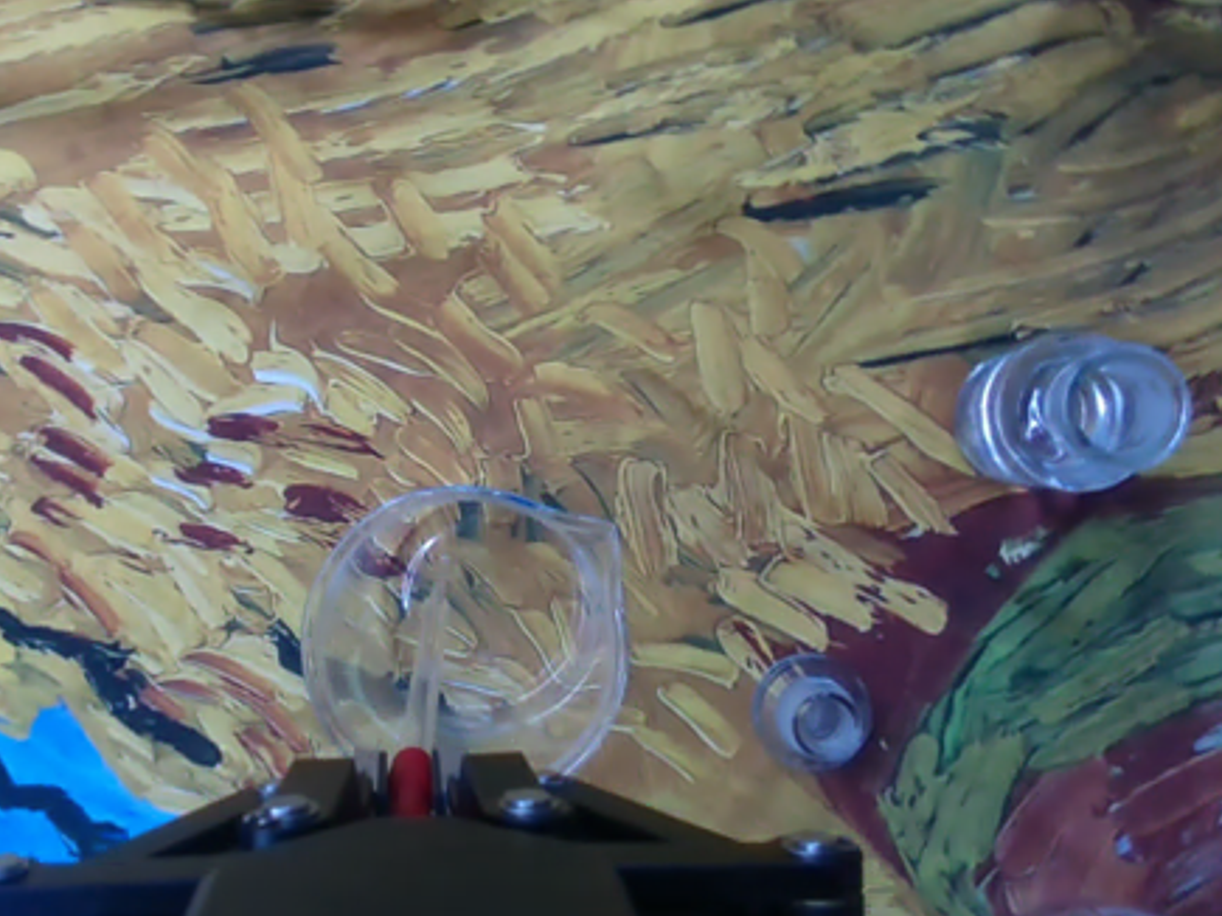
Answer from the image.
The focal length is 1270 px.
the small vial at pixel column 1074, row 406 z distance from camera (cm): 36
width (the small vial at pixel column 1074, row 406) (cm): 4
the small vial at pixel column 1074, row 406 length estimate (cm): 7
